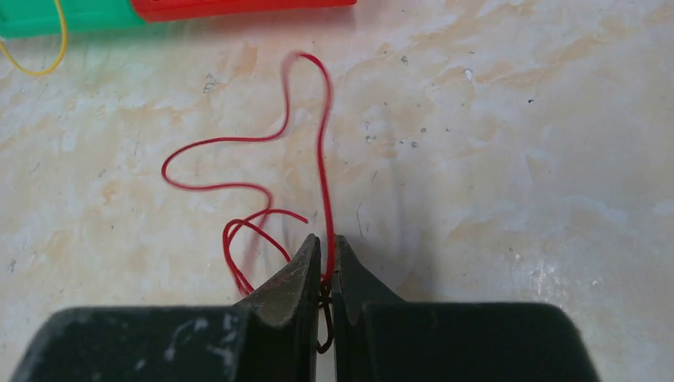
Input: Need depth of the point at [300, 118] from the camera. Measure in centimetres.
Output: 17 centimetres
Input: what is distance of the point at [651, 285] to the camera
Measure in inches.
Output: 5 inches
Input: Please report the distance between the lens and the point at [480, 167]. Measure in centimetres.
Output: 14 centimetres
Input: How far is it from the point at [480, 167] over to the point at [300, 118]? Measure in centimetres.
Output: 9 centimetres
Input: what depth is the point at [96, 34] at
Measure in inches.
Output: 9 inches
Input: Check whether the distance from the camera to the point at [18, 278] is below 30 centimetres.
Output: yes
